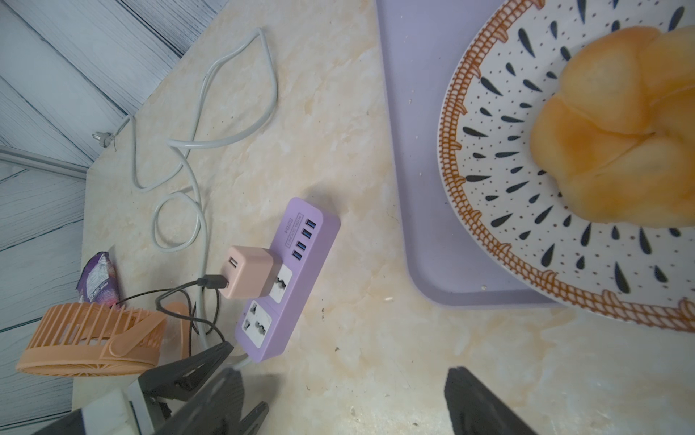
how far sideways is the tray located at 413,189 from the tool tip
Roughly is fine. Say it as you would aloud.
six centimetres right

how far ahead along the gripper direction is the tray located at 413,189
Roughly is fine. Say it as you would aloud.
fourteen centimetres

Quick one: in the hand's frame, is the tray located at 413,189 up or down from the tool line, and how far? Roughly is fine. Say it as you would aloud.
two centimetres up

